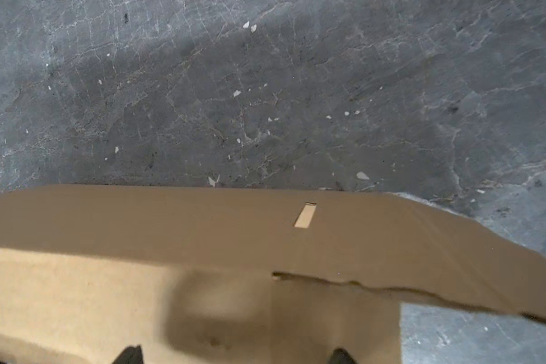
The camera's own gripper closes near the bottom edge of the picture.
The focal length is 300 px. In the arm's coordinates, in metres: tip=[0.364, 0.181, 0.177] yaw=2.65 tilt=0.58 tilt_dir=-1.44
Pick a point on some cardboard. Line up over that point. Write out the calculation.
Cardboard: pixel (225, 322)
Going straight down, the gripper lands at: (233, 360)
Offset right in the image ~ -0.003 m
Offset up in the image ~ 0.011 m
Image right, in the arm's axes = (cos(yaw), sin(yaw)) = (cos(2.65), sin(2.65)) = (-0.882, 0.472)
Image up, in the arm's axes = (-sin(yaw), cos(yaw)) = (-0.472, -0.882)
Move = offset right * image right + offset up * image up = -0.003 * (-0.882, 0.472) + 0.011 * (-0.472, -0.882) = (-0.003, -0.011) m
Goal = tip + move = (0.364, 0.181) + (-0.003, -0.011) = (0.361, 0.170) m
Distance to move = sqrt((-0.003)**2 + (-0.011)**2) = 0.011 m
Lined up already (within 0.02 m)? 0.011 < 0.02, so yes
